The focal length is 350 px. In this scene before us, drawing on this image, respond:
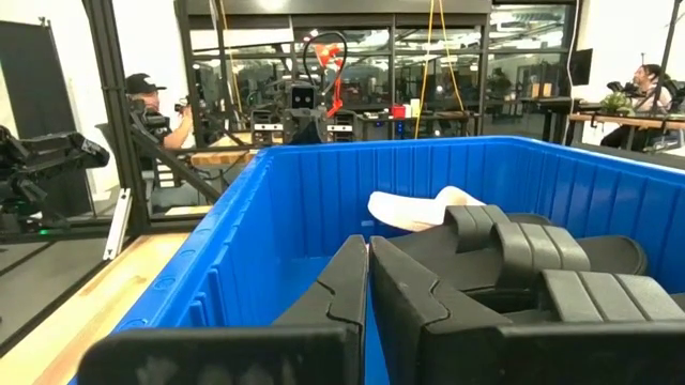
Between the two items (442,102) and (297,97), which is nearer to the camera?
(297,97)

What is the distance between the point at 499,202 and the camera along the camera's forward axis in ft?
2.017

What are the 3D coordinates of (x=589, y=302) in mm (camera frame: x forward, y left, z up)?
(257, -186, -83)

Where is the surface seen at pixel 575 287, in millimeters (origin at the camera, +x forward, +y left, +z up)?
(276, -188, -77)

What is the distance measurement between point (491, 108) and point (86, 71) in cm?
489.0

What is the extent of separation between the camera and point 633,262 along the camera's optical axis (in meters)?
0.330

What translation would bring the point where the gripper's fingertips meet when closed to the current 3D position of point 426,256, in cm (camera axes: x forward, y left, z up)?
(32.4, -9.6, -6.3)

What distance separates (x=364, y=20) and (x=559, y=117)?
9.612 ft

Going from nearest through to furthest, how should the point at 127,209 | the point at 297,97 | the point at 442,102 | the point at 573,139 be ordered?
the point at 297,97
the point at 127,209
the point at 573,139
the point at 442,102

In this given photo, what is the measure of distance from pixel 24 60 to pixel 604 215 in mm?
4018

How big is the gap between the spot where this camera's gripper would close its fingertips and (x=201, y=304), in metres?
0.106

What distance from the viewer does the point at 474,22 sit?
4.744 metres

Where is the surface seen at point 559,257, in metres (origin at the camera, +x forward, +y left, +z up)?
(0.321, -0.203, -0.062)

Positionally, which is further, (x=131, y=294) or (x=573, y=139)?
(x=573, y=139)

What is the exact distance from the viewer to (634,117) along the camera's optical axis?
3040 millimetres

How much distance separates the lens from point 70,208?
3.081 m

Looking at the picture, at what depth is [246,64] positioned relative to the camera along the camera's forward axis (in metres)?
4.875

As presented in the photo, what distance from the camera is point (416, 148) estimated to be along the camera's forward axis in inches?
23.55

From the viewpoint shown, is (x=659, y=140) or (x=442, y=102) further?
(x=442, y=102)

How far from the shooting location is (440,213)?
535 mm

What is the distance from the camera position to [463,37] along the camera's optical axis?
4815 mm

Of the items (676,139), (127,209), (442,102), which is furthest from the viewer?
(442,102)

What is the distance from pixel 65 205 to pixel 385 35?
435.9cm

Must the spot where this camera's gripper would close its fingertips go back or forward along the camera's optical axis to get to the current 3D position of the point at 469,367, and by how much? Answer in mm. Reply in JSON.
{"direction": "back", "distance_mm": 62}

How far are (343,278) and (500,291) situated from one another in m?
0.311

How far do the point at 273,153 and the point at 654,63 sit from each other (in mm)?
4531

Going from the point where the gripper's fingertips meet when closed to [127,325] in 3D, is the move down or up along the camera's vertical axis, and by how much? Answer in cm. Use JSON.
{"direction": "down", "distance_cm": 3.3}
